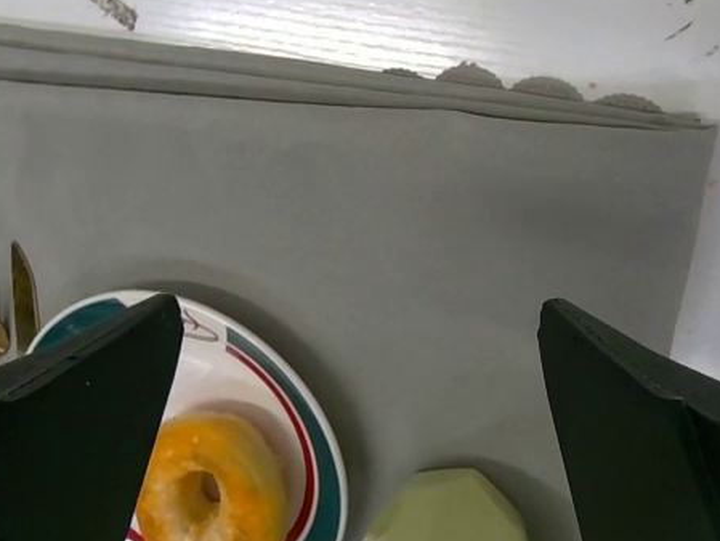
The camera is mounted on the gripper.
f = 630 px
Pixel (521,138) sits ten inches from the camera.
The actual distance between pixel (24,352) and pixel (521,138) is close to twelve inches.
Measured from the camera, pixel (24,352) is fifteen inches away.
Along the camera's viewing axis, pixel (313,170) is eleven inches out.
